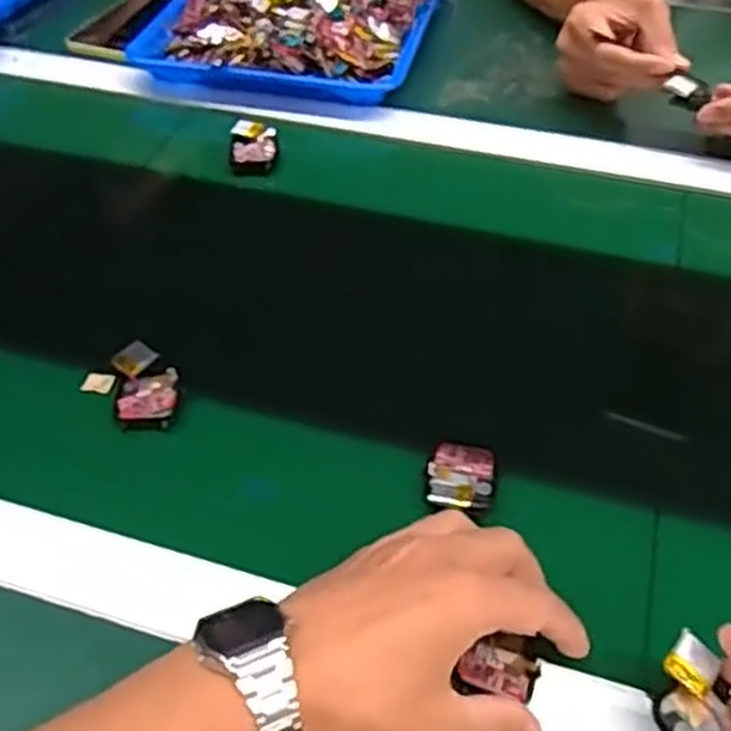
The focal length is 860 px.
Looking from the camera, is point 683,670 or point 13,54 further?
point 13,54

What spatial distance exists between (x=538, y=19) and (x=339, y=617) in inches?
26.75

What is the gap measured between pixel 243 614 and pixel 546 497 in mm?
192

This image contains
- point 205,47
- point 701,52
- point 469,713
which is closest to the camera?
point 469,713

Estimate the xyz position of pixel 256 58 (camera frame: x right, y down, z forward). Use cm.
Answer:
(-9.0, -25.3, 69.9)

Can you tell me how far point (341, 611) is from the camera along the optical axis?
0.325 metres

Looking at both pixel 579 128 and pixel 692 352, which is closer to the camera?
pixel 579 128

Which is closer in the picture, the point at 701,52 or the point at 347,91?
the point at 347,91

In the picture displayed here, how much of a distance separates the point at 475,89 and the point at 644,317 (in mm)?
493

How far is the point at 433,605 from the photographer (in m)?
0.331

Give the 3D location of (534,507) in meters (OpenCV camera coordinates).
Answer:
(0.086, 0.072, 0.444)

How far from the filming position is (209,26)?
0.732 metres

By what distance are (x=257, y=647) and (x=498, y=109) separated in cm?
52.8

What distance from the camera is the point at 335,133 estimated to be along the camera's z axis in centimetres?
68.6

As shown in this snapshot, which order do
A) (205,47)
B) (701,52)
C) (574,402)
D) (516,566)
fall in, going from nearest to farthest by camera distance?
(516,566), (205,47), (701,52), (574,402)

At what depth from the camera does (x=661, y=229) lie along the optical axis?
28.69 inches

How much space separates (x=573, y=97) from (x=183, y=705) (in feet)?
1.959

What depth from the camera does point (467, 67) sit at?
0.738 meters

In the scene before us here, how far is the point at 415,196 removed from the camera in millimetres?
720

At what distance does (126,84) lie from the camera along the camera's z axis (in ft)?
2.378

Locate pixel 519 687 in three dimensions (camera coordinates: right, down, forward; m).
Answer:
(0.065, 0.136, 0.372)

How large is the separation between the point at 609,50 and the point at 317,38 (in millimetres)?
238

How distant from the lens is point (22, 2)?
0.790 meters
